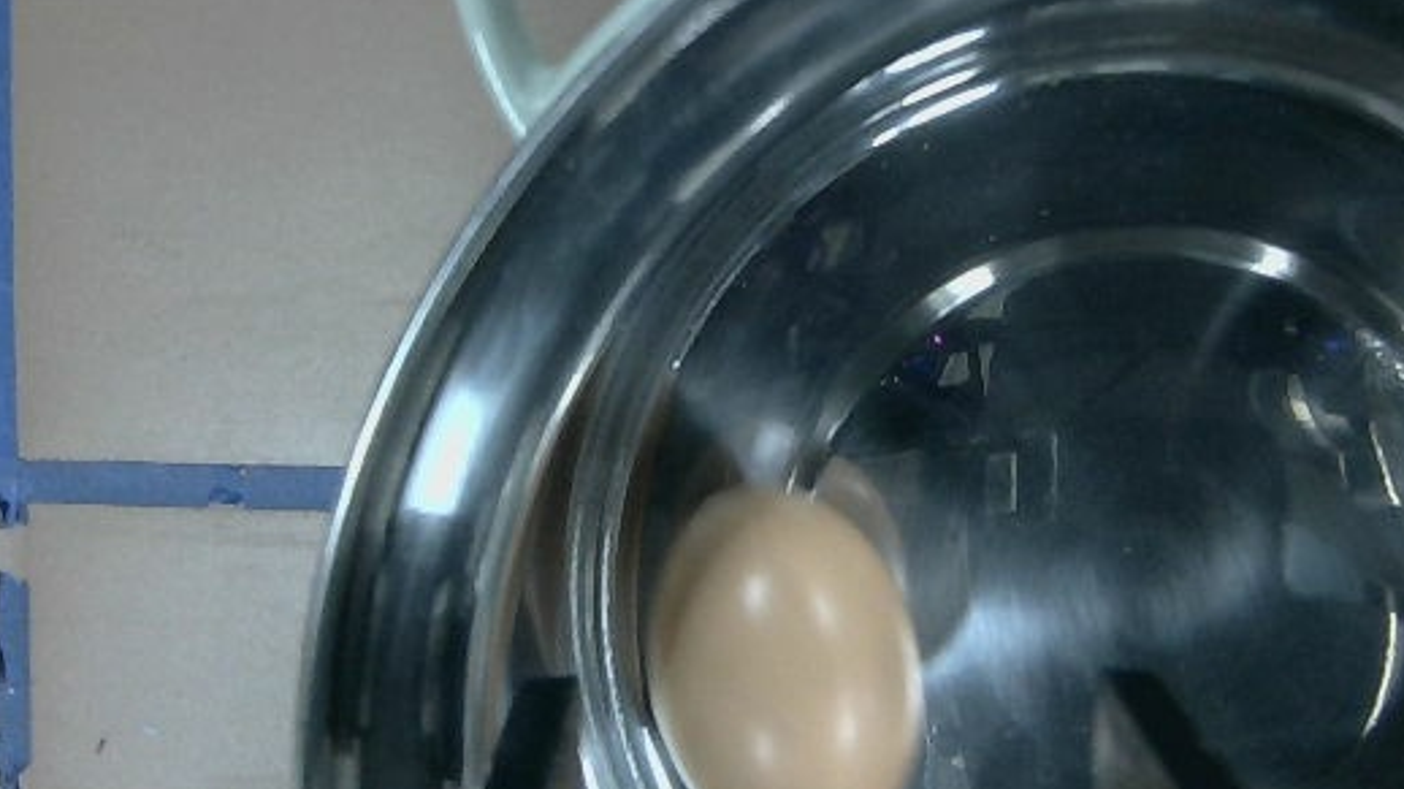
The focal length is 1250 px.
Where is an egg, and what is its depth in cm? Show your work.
Position in the image: (779, 646)
Opposite edges: (649, 675), (920, 675)
Apparent size = 920 - 649 = 271 px
True size ≈ 4.4 cm
Distance from the camera = focal length × true size / apparent size = 1250 × 4.4 / 271 = 20.3 cm
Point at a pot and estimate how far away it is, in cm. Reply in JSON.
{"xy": [1093, 172], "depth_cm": 21.3}
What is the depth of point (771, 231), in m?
0.194
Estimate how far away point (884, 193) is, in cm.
20.4
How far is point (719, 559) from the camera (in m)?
0.198
